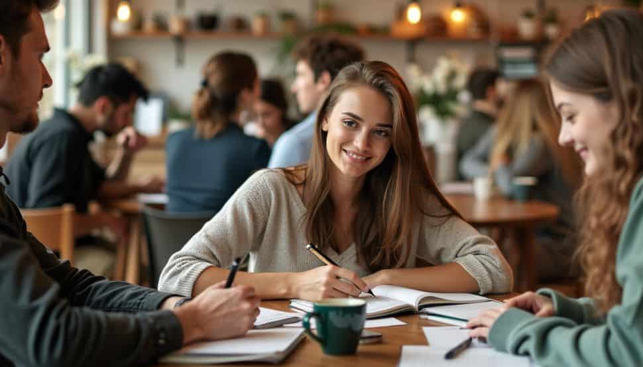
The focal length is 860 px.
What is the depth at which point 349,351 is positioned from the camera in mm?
1357

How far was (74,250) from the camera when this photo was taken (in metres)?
4.07

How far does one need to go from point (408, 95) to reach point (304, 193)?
0.35 metres

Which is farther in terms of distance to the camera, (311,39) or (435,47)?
(435,47)

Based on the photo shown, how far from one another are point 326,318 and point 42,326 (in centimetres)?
42

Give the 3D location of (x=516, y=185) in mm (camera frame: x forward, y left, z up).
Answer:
(4274, -976, -12)

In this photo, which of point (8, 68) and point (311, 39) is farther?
point (311, 39)

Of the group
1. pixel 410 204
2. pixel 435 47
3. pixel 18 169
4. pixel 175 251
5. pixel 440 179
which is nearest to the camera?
pixel 410 204

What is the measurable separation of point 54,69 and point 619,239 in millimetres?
5355

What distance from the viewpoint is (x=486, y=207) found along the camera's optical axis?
4092mm

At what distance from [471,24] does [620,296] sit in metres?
5.85

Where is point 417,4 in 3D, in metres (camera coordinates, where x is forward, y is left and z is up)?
(5.65, -0.64, 1.18)

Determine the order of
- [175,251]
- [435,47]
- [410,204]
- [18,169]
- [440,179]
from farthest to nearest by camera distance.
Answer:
[435,47] > [440,179] > [18,169] > [175,251] > [410,204]

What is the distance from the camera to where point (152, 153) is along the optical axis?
6.14 meters

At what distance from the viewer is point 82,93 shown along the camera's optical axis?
13.6 feet

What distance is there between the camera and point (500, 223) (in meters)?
3.68

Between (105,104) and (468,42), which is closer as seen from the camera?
(105,104)

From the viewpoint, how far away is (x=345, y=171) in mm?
2030

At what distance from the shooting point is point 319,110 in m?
2.14

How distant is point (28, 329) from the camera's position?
1.18 metres

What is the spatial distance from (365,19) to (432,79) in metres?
1.49

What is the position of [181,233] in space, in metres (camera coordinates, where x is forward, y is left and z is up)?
(3.00, 0.49, -0.17)

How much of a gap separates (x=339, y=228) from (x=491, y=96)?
12.5 ft
